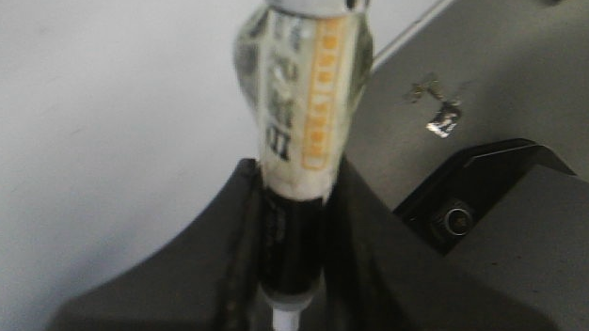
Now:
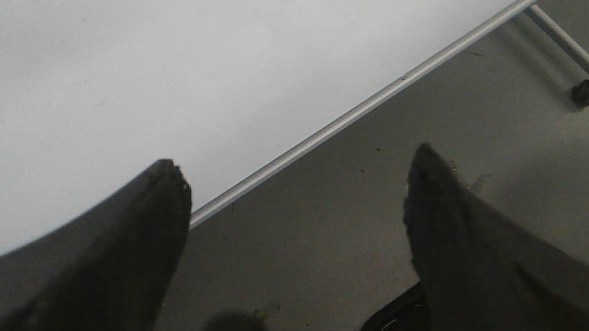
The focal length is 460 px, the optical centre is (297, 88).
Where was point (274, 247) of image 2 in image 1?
hidden
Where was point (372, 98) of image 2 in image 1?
[386, 49]
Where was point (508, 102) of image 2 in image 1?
[486, 5]
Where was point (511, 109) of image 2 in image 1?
[489, 12]
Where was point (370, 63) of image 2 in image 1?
[384, 13]
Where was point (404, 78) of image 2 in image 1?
[418, 22]
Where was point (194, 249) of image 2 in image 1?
hidden
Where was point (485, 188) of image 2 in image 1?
[469, 95]
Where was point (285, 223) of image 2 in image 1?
hidden
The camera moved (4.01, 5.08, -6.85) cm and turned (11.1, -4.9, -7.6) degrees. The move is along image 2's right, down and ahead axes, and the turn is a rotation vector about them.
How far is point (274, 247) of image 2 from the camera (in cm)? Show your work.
Match in image 1: hidden, so can't triangulate
Depth by eye ≈ 114.7 cm
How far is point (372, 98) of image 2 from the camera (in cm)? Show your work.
Match in image 1: (386, 49)
Lens distortion: small
With the camera's turn undone = (386, 49) rotated by (-11.1, 4.9, 7.6) degrees = (427, 153)
Disparity in x = 427 - 372 = 55 px
Pixels from centre = 427 - 297 = 130 px
Depth = (focal length · move right - pixels from centre · move ahead) / disparity = (460 · 4.01 - 130 · (-6.85)) / 55 = (1844.6 - (-890.5)) / 55 = 2735.1 / 55 = 49.7 cm
